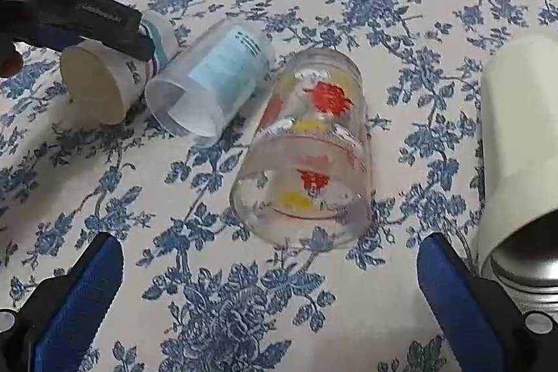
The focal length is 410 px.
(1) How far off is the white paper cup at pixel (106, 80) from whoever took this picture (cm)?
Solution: Around 27.8 cm.
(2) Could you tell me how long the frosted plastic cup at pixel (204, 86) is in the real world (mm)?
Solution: Around 99 mm.
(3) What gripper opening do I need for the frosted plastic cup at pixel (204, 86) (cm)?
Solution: Around 5.2 cm.
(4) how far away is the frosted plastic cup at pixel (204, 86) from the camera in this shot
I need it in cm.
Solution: Around 24.2 cm.
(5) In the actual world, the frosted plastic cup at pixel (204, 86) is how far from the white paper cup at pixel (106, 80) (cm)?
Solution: Around 8.9 cm.
